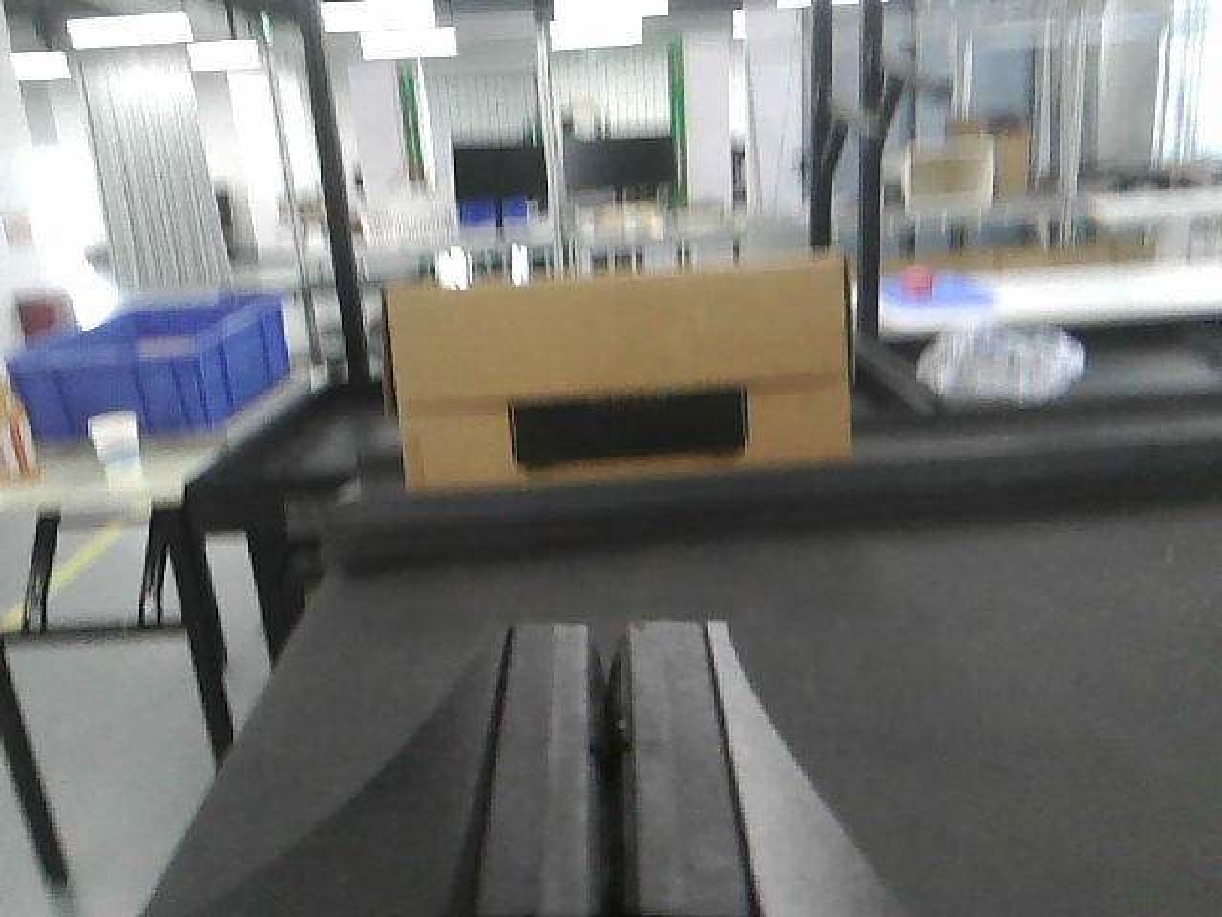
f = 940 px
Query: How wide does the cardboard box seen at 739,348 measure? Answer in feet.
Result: 0.7 feet
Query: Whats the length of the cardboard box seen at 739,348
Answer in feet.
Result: 1.5 feet
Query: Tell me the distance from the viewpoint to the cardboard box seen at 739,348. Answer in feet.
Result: 3.1 feet
